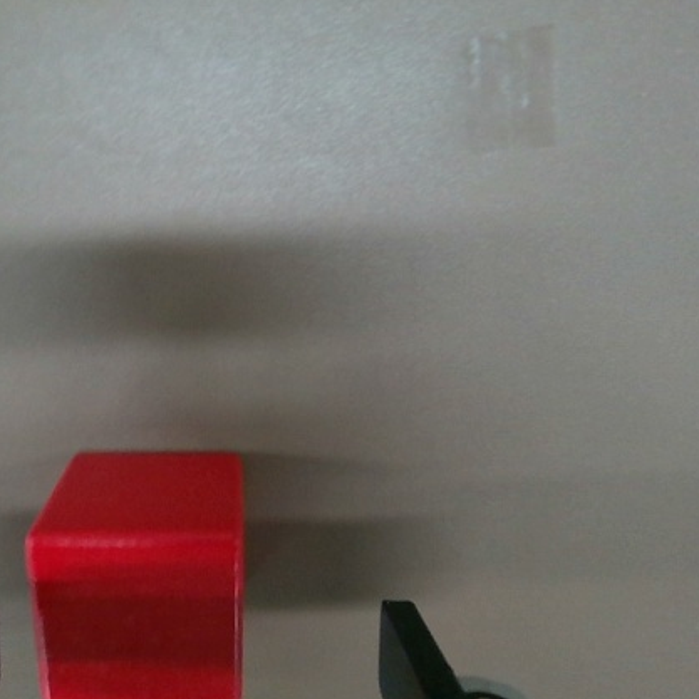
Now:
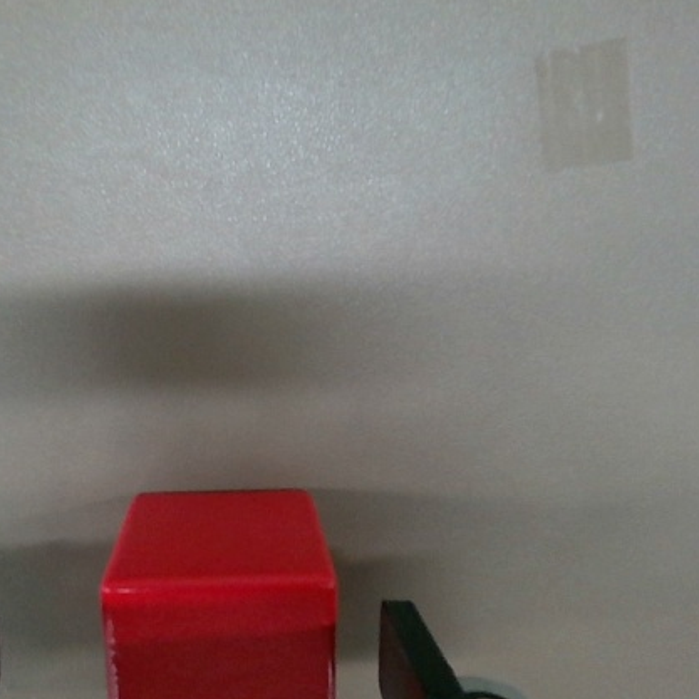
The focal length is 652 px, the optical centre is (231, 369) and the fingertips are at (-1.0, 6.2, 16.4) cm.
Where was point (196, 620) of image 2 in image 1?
[113, 570]
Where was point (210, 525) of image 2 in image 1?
[141, 482]
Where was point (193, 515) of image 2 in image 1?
[128, 472]
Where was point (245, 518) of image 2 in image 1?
[177, 476]
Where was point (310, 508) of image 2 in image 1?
[236, 471]
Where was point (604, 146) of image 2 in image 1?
[527, 132]
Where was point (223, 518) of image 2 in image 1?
[156, 476]
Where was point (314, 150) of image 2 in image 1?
[245, 128]
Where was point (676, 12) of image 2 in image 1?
[602, 1]
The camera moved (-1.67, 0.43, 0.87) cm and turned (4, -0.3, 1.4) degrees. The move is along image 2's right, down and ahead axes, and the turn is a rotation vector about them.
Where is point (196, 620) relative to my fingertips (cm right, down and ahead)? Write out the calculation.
Match in image 1: (113, 570)
Lens distortion: small
Corrected for the turn = (113, 570) rotated by (-4, 0.3, -1.4) degrees = (119, 624)
Shift in x = 119 - 196 = -77 px
Pixels from centre = 119 - 231 = -112 px
Depth = (focal length * move right - pixels from centre * move ahead) / shift = (652 * (-1.67) - (-112) * 0.87) / (-77) = (-1088.84 - (-97.44)) / (-77) = -991.4 / (-77) = 12.9 cm
Right of the camera = (x - centre x) * depth / focal length = (196 - 231) * 12.9 / 652 = -0.7 cm
Down from the camera = (y - centre y) * depth / focal length = (620 - 369) * 12.9 / 652 = 5.0 cm
Offset = (right, down, depth) - fingertips = (-0.7, 5.0, 12.9) - (-1.0, 6.2, 16.4) = (0.3, -1.2, -3.5) cm
Is that point where the fingertips would close? maybe
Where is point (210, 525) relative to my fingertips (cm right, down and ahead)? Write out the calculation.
Match in image 1: (141, 482)
Lens distortion: small
Corrected for the turn = (141, 482) rotated by (-4, 0.3, -1.4) degrees = (147, 532)
Shift in x = 147 - 210 = -63 px
Pixels from centre = 147 - 231 = -84 px
Depth = (focal length * move right - pixels from centre * move ahead) / shift = (652 * (-1.67) - (-84) * 0.87) / (-63) = (-1088.84 - (-73.08)) / (-63) = -1015.76 / (-63) = 16.1 cm
Right of the camera = (x - centre x) * depth / focal length = (210 - 231) * 16.1 / 652 = -0.5 cm
Down from the camera = (y - centre y) * depth / focal length = (525 - 369) * 16.1 / 652 = 3.9 cm
Offset = (right, down, depth) - fingertips = (-0.5, 3.9, 16.1) - (-1.0, 6.2, 16.4) = (0.5, -2.3, -0.3) cm
Is that point where the fingertips would close? no
